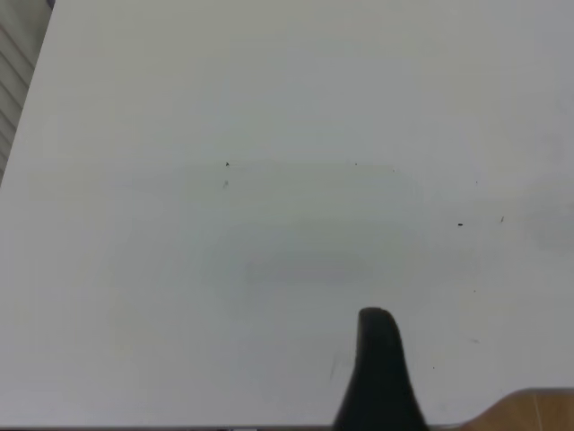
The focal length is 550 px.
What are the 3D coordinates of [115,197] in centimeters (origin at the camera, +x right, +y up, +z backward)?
(-16.3, 2.2, -50.5)

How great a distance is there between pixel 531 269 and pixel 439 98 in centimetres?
18.5

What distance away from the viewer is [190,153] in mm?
522

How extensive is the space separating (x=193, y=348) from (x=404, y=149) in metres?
0.26

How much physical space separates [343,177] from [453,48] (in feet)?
0.61

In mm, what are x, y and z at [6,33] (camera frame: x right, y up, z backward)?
(-373, 246, -722)

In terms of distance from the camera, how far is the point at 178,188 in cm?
50.5

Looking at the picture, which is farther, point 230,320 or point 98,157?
point 98,157

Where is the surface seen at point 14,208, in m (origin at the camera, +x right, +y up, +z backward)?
(-0.254, 0.012, -0.507)

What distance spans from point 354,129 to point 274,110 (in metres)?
0.08

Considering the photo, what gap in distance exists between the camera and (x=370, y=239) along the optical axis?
46.9 cm

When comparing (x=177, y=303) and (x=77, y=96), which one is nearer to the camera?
(x=177, y=303)

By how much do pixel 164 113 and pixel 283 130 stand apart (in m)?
0.12

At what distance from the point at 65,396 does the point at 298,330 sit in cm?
18.6

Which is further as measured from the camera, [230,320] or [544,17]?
[544,17]

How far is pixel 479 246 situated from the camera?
45.9 cm

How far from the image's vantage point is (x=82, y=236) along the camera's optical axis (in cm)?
49.0

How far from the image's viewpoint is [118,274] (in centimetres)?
47.1

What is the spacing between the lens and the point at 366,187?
0.49m

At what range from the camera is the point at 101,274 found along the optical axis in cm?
47.2

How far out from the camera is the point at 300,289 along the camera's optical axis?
45.3 cm
